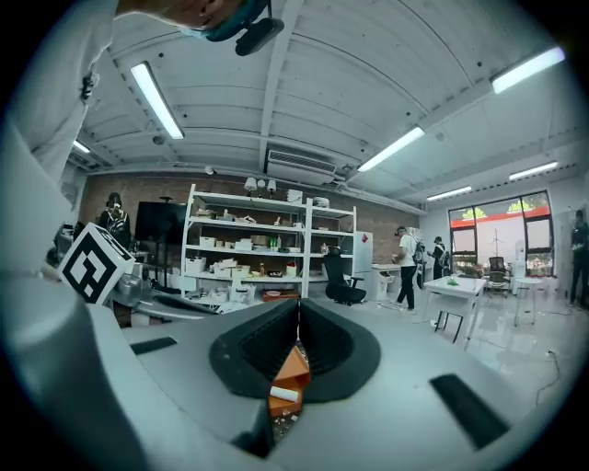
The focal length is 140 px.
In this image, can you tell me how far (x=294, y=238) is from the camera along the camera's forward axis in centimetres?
295.0

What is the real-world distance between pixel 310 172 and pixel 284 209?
2.891 ft

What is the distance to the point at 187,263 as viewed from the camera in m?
1.795

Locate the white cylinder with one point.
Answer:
(285, 393)

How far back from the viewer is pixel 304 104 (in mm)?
1411

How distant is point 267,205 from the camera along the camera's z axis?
96.58 inches

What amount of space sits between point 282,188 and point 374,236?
2.731 metres

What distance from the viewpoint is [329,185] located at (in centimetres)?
318.4

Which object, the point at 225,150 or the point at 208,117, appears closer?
the point at 208,117

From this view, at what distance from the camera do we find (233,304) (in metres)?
1.645

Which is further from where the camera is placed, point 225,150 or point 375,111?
point 225,150

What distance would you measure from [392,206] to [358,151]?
93.63 inches

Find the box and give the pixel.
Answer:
[295,365]

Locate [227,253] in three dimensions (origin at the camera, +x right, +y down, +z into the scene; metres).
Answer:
(-1.373, 0.416, 2.463)

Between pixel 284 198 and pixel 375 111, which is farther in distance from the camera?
pixel 284 198

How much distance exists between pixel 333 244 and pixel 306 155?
2.015 meters

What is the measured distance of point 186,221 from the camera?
5.950 ft

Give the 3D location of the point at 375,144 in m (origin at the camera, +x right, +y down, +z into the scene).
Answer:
(1.284, -1.483, 1.969)

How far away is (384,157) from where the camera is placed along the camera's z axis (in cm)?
173.8
